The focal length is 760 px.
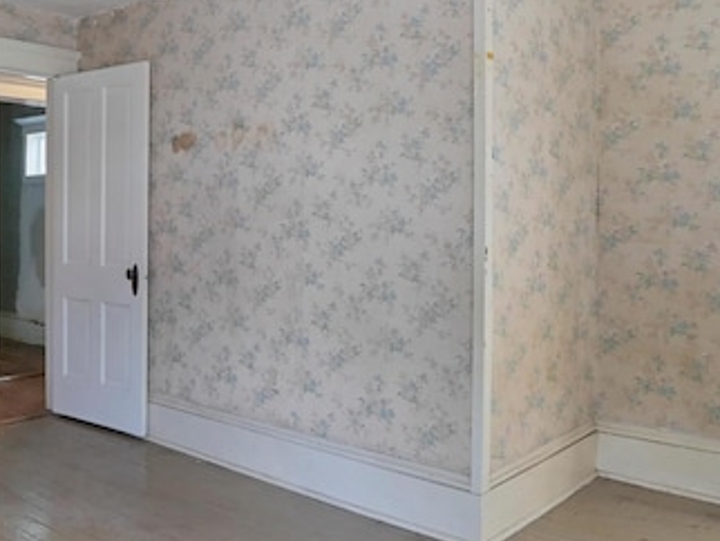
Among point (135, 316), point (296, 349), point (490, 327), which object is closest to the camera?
point (490, 327)

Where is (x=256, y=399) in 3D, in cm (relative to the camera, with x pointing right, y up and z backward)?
(-53, -64, -380)

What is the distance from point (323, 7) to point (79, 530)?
249 cm

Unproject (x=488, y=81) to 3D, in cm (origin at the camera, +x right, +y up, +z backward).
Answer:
(49, 73, -298)

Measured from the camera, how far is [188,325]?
411 centimetres

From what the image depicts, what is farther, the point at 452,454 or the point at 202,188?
the point at 202,188

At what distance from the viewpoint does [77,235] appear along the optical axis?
455 cm

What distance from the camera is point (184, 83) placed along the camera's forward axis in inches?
160

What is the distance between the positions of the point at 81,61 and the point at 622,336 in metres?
3.59

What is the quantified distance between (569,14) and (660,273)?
1299 mm

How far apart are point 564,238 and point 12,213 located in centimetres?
586

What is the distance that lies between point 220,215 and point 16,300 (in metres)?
4.50

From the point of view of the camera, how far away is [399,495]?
327 cm

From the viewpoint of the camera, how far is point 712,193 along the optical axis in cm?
365

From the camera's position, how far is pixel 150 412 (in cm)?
429

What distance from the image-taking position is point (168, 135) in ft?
13.7

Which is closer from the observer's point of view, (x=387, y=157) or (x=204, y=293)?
(x=387, y=157)

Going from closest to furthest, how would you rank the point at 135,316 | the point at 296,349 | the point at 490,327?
the point at 490,327 → the point at 296,349 → the point at 135,316

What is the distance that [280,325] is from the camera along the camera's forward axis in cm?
368

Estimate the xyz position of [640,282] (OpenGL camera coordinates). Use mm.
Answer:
(1336, -51, -3880)

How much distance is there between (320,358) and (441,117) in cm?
122

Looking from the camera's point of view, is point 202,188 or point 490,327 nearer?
point 490,327

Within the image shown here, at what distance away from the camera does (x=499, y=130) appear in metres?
3.07
